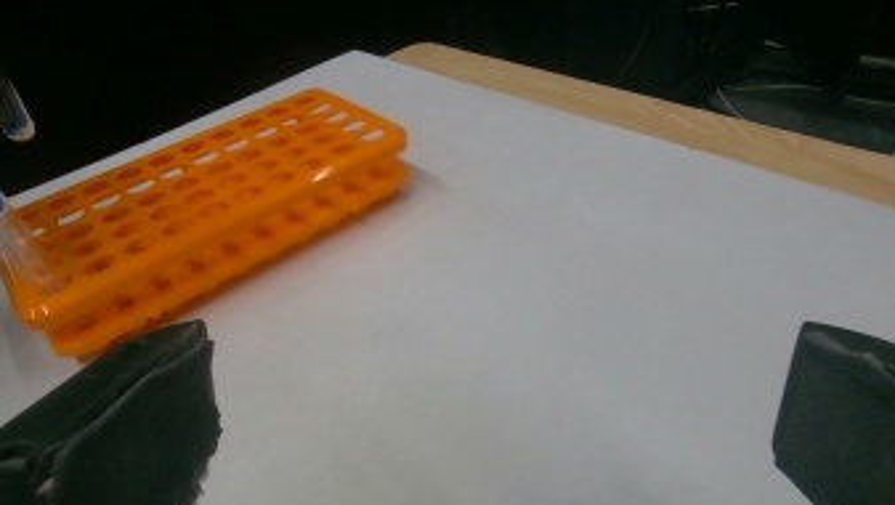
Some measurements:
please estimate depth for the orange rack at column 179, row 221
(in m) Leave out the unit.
0.329
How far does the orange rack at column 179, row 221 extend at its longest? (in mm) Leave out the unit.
238
